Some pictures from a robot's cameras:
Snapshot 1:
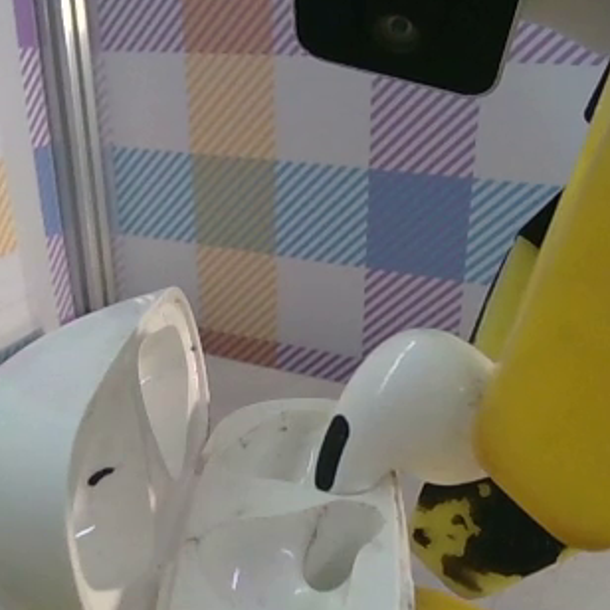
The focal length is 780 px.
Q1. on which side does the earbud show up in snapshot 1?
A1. right

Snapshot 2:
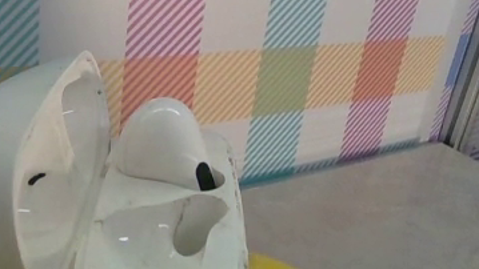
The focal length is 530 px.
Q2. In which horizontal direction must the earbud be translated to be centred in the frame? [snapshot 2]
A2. right

